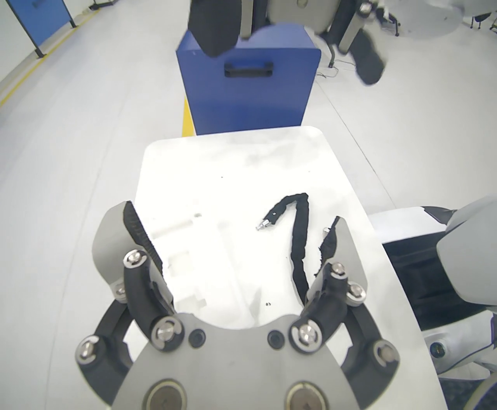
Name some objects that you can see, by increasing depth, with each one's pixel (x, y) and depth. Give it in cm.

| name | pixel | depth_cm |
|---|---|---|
| black fabric chain lock | [299, 230] | 43.6 |
| blue metal cabinet | [266, 81] | 55.7 |

